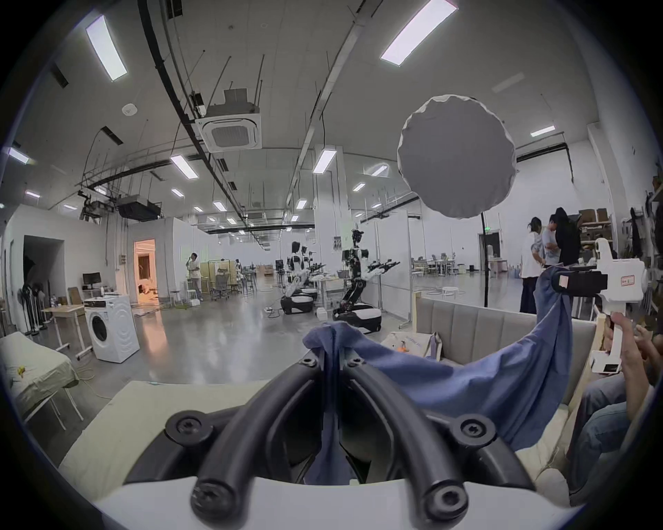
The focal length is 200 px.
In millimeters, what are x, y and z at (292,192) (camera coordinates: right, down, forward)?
(-1552, -2909, 7285)

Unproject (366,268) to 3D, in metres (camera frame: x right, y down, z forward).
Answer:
(0.495, 0.036, 2.729)

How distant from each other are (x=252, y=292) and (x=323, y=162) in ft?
15.90

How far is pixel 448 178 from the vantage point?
106.8cm

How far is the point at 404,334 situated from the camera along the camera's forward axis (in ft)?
3.77

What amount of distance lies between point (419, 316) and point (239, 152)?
7.25 meters

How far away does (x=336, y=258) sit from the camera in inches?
248.26

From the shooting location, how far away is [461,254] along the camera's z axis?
28.295 ft

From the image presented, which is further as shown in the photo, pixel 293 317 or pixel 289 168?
pixel 289 168

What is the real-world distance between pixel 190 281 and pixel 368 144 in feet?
25.85

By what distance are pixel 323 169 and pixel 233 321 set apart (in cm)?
422.0

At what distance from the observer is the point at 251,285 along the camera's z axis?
6.55m

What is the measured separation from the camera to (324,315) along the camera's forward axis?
11.939ft

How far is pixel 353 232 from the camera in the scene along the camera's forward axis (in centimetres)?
292.7

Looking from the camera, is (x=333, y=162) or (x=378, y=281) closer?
(x=378, y=281)

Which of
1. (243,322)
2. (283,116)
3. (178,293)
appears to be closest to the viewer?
(243,322)

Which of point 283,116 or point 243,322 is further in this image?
point 283,116

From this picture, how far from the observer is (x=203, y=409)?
61.9 cm

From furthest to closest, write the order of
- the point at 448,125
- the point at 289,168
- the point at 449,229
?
the point at 449,229 → the point at 289,168 → the point at 448,125

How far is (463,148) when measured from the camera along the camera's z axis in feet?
2.91

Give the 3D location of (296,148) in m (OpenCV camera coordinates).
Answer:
(-1.249, -4.146, 6.023)

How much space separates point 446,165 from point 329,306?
147.02 inches

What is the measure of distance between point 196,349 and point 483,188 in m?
3.60
